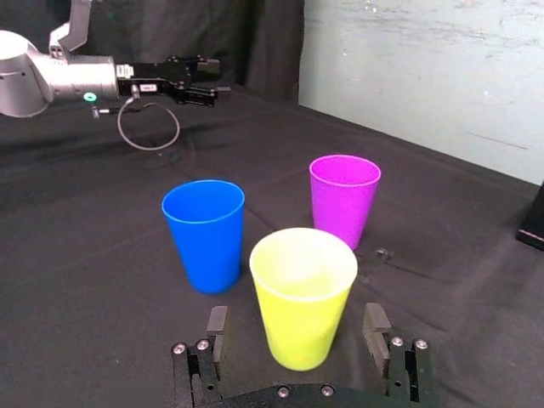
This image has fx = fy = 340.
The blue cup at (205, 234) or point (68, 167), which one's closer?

The blue cup at (205, 234).

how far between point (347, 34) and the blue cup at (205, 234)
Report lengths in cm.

~87.0 cm.

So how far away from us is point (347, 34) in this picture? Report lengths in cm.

~91.0 cm.

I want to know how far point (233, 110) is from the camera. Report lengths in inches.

~28.5 in.

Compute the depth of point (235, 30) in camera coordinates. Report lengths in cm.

~90.0 cm.

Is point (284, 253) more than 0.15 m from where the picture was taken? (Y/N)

Y.

